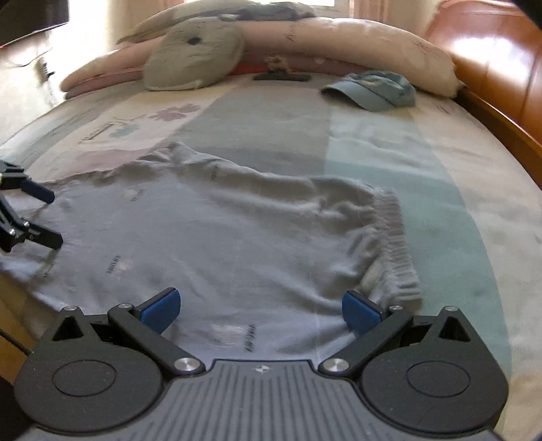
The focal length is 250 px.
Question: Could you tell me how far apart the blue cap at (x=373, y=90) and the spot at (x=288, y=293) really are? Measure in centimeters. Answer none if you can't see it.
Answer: 50.4 cm

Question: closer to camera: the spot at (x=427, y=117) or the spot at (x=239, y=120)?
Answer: the spot at (x=239, y=120)

